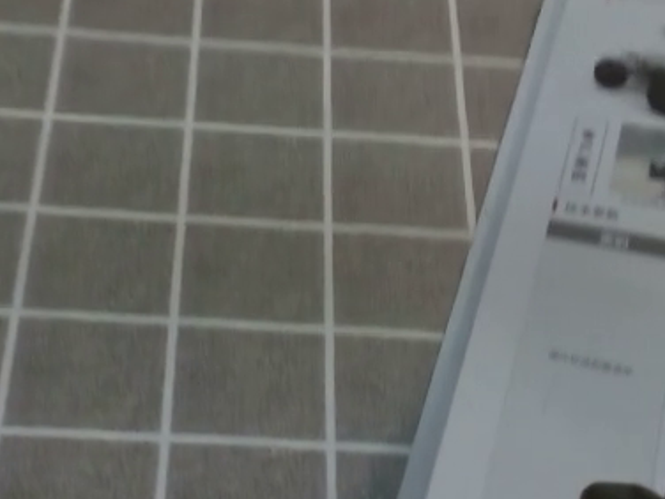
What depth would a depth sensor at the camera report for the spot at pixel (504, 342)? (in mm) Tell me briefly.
About 342 millimeters from the camera.
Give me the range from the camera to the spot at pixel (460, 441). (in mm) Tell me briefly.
It's 319 millimeters away.
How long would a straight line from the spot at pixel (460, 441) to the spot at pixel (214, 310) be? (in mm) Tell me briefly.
About 87 millimeters.
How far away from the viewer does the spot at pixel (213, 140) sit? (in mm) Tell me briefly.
382 millimeters from the camera.
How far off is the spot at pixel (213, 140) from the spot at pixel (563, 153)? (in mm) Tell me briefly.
Looks like 124 millimeters.
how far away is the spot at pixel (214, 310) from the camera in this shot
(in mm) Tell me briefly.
Maybe 342 millimeters.
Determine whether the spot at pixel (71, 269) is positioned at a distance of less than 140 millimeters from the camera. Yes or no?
No
